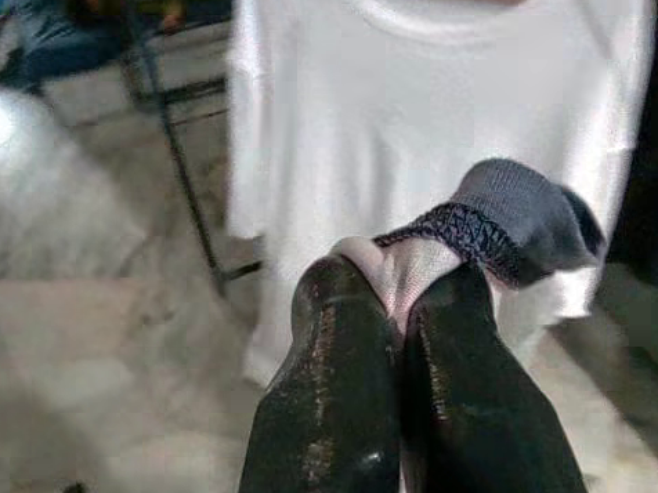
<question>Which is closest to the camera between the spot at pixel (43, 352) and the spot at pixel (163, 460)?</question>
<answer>I'd say the spot at pixel (163, 460).</answer>
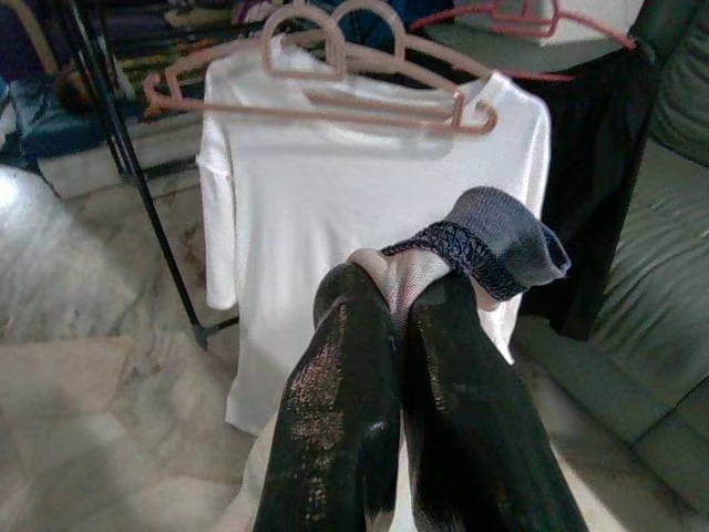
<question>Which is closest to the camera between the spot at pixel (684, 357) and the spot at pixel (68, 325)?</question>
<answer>I'd say the spot at pixel (684, 357).</answer>
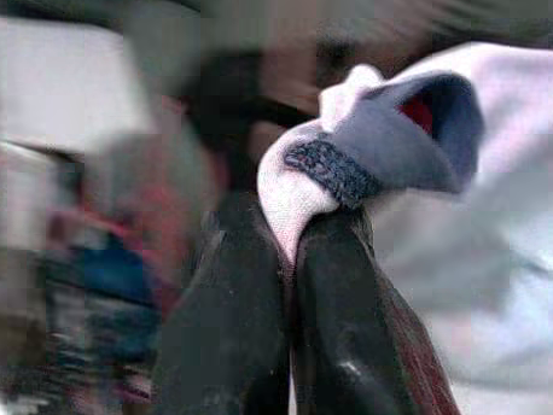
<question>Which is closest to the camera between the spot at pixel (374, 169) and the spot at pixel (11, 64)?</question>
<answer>I'd say the spot at pixel (374, 169).</answer>
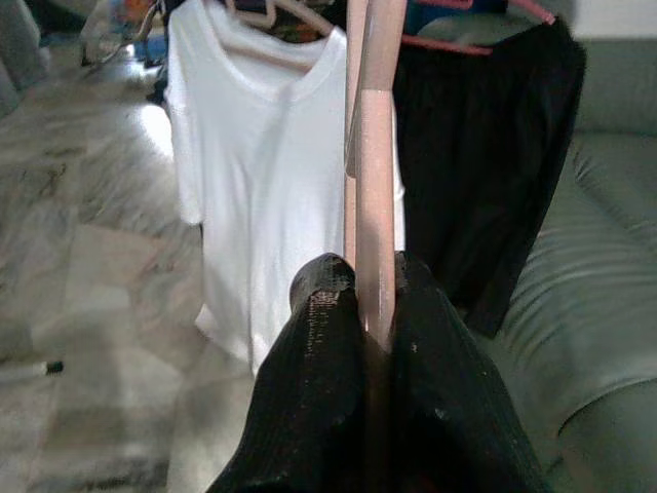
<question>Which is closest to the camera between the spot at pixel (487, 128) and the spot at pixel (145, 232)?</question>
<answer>I'd say the spot at pixel (487, 128).</answer>
